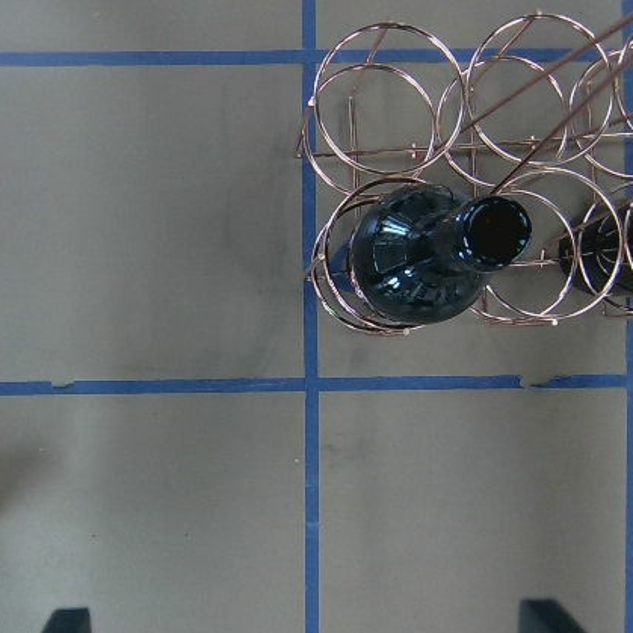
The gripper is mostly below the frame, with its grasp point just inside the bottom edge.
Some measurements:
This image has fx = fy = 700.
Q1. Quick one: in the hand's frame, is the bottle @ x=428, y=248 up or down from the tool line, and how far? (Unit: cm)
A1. Up: 9.6 cm.

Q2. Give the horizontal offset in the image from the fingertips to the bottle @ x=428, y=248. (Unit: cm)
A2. Right: 7.0 cm.

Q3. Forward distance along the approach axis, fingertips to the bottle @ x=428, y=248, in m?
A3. 0.169 m.

